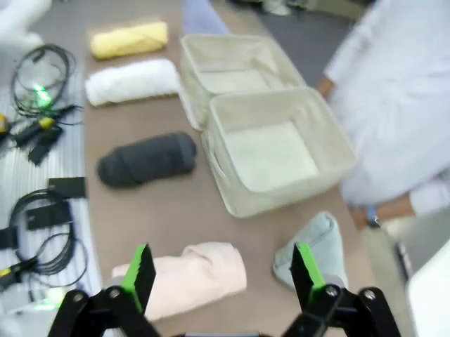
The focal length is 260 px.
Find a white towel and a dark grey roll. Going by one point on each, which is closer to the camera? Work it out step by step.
White towel: pixel (208, 273), depth ≈ 41.2 cm
Dark grey roll: pixel (166, 156), depth ≈ 50.3 cm
Comparison: 41.2 < 50.3
Answer: white towel
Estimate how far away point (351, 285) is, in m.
0.51
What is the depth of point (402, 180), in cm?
52.0
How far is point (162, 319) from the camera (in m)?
0.42
